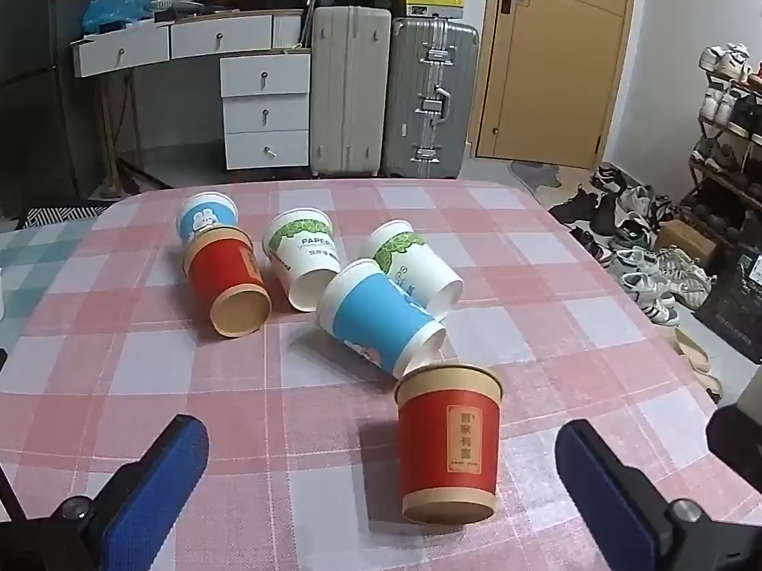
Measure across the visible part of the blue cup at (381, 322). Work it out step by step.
Real size ≈ 6.0 cm
Edges: (354, 351), (407, 296)
Size in pixels = √((407 − 354)² + (351 − 296)²) = 76 px
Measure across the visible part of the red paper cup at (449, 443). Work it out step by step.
Real size ≈ 6.0 cm
Edges: (399, 443), (498, 443)
Size in pixels = 498 − 399 = 99 px
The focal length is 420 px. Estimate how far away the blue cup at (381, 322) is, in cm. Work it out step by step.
Distance = focal length × real size ÷ size in pixels = 420 × 6.0 ÷ 76 = 33.2 cm
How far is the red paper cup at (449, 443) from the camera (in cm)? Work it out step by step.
Distance = focal length × real size ÷ size in pixels = 420 × 6.0 ÷ 99 = 25.5 cm
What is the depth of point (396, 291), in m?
0.329
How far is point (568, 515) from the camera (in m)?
0.242
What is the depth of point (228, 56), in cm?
131.6
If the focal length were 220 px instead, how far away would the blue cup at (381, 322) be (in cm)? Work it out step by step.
Distance = focal length × real size ÷ size in pixels = 220 × 6.0 ÷ 76 = 17.4 cm
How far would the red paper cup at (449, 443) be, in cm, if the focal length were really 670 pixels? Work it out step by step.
Distance = focal length × real size ÷ size in pixels = 670 × 6.0 ÷ 99 = 40.6 cm
